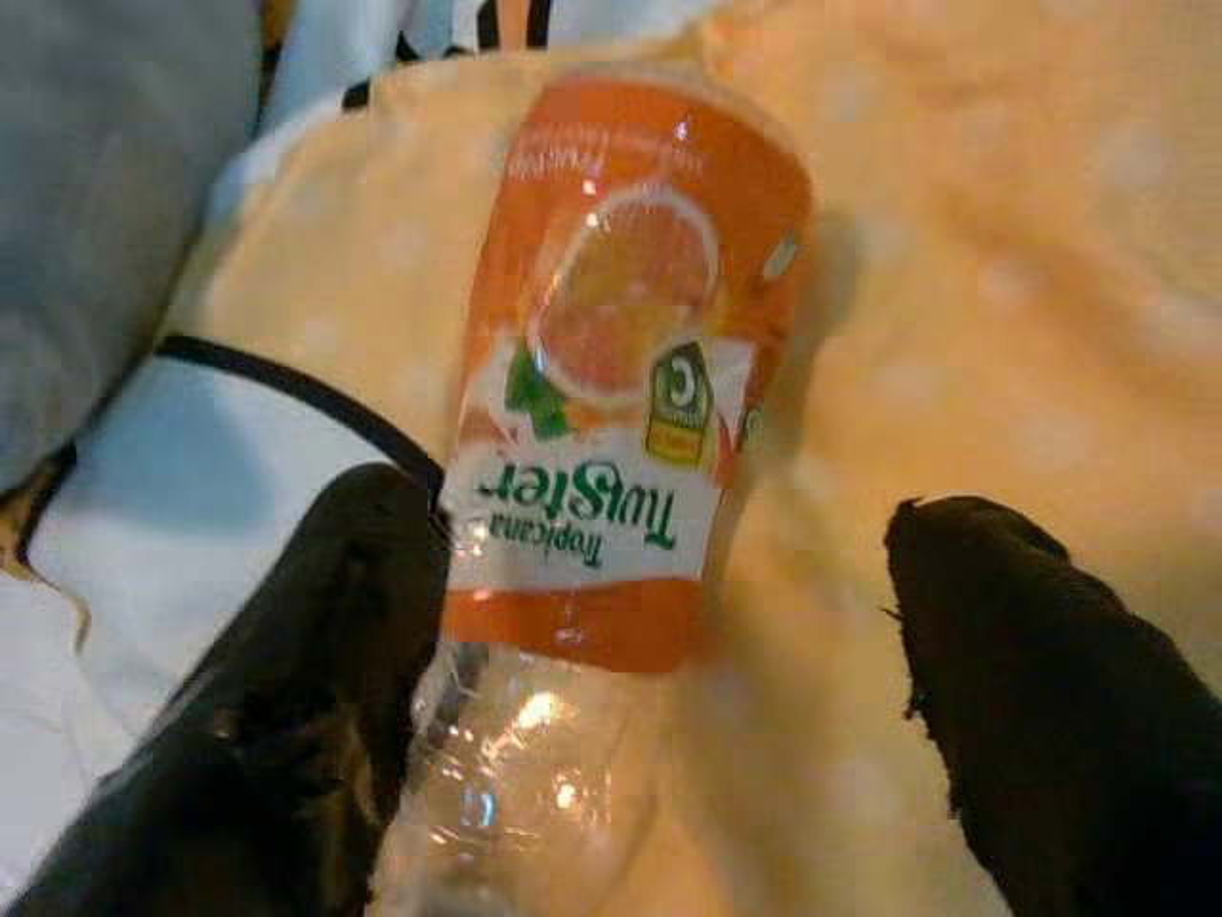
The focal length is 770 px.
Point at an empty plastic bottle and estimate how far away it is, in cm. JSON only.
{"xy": [611, 423], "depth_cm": 13.2}
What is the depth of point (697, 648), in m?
0.154
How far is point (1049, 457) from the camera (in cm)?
14.0
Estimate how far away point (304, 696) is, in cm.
6.3
